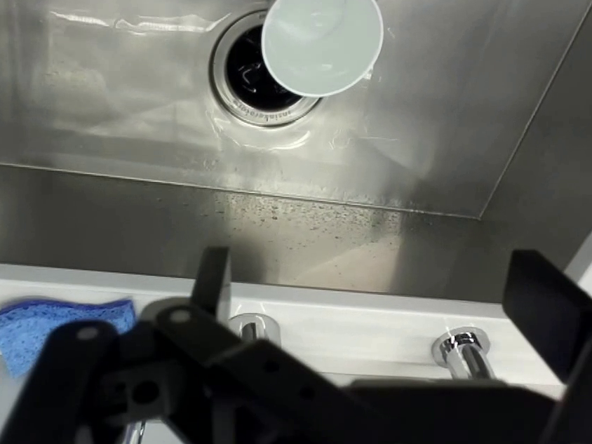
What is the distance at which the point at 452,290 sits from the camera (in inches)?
20.51

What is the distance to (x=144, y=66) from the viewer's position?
47.8 cm

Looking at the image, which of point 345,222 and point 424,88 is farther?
point 345,222

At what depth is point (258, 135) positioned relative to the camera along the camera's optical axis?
21.07 inches

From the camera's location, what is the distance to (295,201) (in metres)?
0.580

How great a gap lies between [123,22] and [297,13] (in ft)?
0.613

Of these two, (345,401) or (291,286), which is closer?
(345,401)

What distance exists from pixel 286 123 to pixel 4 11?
0.275 meters

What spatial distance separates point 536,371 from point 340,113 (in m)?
0.326

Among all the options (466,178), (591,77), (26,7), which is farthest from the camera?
(466,178)

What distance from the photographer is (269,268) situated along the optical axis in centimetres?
48.6

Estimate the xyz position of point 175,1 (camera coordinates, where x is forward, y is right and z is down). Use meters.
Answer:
(0.446, -0.107, -0.195)

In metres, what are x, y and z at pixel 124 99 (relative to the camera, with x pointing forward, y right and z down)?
(0.494, -0.168, -0.120)

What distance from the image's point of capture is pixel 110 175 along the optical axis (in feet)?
1.775

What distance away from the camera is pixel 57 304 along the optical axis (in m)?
0.402

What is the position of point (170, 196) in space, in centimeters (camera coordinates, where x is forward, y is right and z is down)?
(53.8, -13.4, -2.7)

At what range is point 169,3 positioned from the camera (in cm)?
44.7

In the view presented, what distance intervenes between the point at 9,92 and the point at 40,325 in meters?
0.232

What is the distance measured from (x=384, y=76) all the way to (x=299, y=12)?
178 mm

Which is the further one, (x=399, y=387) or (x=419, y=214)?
(x=419, y=214)

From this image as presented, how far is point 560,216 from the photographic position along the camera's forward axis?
0.501m

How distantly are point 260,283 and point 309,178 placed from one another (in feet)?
0.512

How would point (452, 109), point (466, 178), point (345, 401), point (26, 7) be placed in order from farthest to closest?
point (466, 178)
point (452, 109)
point (26, 7)
point (345, 401)
